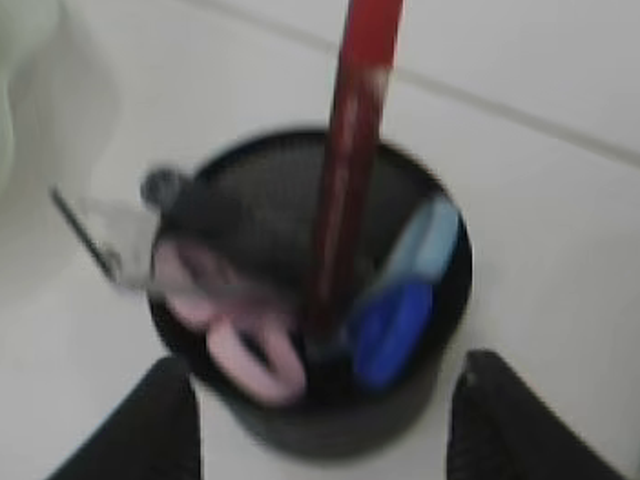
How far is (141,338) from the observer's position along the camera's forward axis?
1.088 ft

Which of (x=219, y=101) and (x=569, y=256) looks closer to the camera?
(x=569, y=256)

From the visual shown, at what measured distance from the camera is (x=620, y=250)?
33.2 cm

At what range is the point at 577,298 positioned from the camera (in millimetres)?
326

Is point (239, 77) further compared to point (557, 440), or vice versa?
point (239, 77)

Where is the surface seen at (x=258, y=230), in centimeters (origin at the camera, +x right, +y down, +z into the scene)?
(-1.6, -0.2, 23.5)

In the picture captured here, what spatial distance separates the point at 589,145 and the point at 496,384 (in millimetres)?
262

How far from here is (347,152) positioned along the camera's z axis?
0.637 feet

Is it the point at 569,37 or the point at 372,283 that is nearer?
the point at 372,283

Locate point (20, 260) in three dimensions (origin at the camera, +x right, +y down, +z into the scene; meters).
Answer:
(-0.115, 0.008, 0.347)

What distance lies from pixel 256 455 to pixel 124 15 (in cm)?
20.2

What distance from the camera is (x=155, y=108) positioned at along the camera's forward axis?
37.2 cm

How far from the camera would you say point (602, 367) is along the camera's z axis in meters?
0.316

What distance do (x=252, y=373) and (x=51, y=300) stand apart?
0.151m

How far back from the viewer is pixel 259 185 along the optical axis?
0.244 meters

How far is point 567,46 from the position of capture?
37.0cm

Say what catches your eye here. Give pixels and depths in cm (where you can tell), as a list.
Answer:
- black mesh pen holder [310, 409]
- clear ruler [101, 234]
- blue glue [392, 307]: 20.8 cm
- red glue [352, 135]: 19.2 cm
